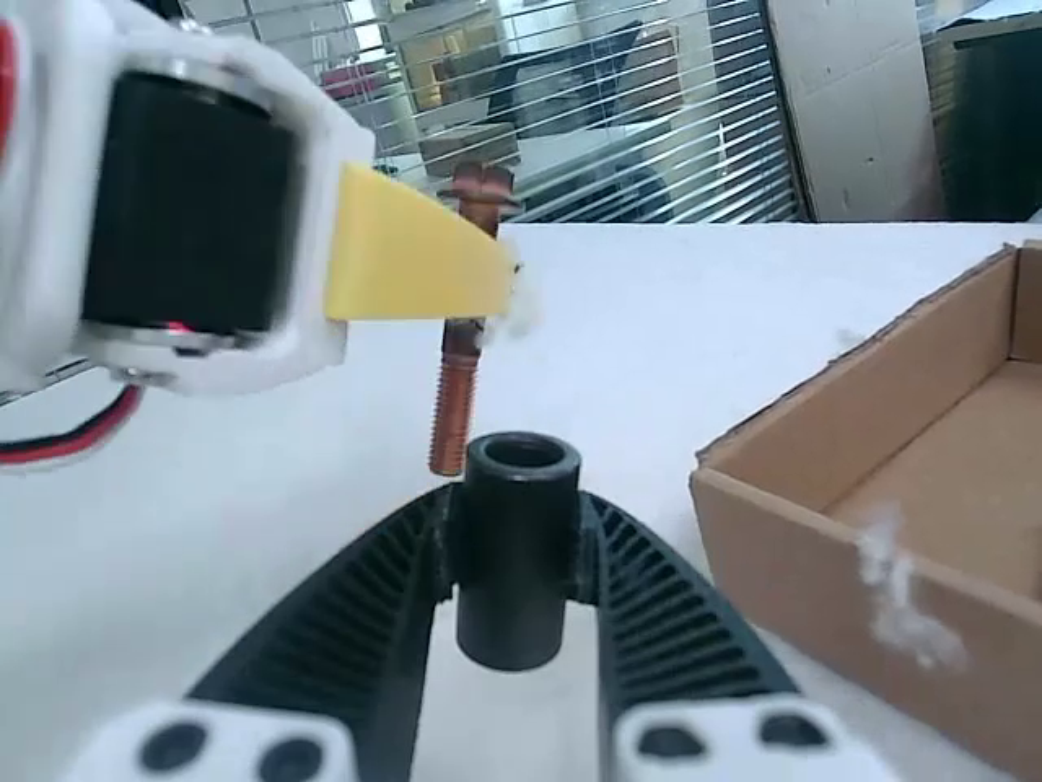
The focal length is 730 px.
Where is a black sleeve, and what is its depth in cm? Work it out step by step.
Position in the image: (513, 585)
Edges: (505, 670), (520, 432)
Apparent size = √((520 − 505)² + (670 − 432)²) = 238 px
True size ≈ 3.9 cm
Distance = focal length × true size / apparent size = 730 × 3.9 / 238 = 12.0 cm
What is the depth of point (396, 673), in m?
0.089
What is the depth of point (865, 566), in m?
0.143
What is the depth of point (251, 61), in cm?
8.7
